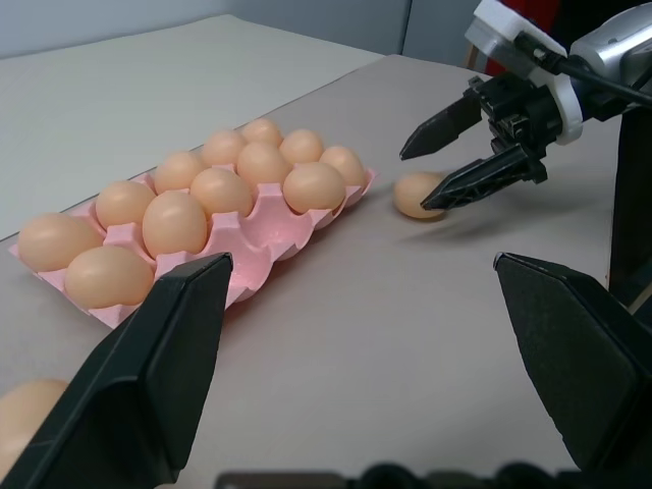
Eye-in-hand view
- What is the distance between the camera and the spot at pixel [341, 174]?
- 30.7 centimetres
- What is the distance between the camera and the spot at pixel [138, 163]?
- 37.3 centimetres
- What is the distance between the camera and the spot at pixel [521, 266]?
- 9.2 centimetres
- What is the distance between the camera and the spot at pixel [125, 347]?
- 6.2 centimetres
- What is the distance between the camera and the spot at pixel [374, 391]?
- 20.7 centimetres
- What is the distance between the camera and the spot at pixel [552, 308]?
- 8.0 centimetres
